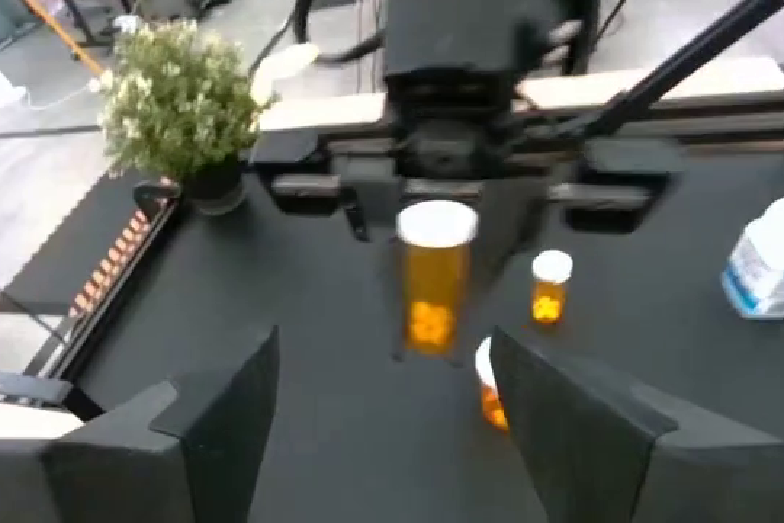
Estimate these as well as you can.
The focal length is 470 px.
Input: How far does the arm still need to advance before the fingertips are even with the white cap seen at column 436, row 224?
Output: roughly 7.2 centimetres
Input: How far does the arm still need to advance before the fingertips are even with the white bottle seen at column 765, row 270?
Output: roughly 21.5 centimetres
Input: In the left-right direction, how far is the white cap seen at column 436, row 224 from the fingers?
Output: right: 2.3 centimetres
